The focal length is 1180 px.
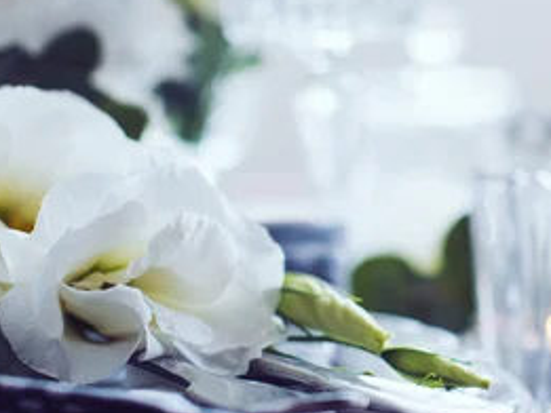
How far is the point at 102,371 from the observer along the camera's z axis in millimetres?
307

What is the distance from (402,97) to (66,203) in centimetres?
58

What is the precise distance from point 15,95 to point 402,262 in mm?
237

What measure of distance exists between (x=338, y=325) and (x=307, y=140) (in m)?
0.38

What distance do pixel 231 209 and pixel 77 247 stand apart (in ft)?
0.16

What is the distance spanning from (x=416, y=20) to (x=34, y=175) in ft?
1.29

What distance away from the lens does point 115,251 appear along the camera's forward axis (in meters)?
0.32

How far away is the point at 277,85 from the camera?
1.86 metres

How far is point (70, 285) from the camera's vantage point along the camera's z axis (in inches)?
12.3

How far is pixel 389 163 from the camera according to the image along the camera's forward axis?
0.81 meters

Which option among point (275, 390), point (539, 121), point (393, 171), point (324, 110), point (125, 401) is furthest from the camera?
point (393, 171)

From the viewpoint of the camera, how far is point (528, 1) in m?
1.94

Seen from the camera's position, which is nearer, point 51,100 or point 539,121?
point 51,100

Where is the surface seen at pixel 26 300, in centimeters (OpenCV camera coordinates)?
(-6, 2, 31)

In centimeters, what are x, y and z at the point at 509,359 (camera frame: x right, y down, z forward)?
(9, 6, 44)

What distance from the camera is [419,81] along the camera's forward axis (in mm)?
1010

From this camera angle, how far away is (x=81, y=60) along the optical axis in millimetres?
508

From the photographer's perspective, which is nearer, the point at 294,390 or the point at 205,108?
the point at 294,390

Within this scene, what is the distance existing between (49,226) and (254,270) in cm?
6

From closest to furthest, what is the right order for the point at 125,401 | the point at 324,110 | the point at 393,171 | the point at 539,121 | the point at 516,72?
the point at 125,401 < the point at 539,121 < the point at 324,110 < the point at 393,171 < the point at 516,72

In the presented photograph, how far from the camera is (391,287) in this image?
52cm

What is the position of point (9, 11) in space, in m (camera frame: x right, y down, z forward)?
(-0.11, -0.08, 0.49)
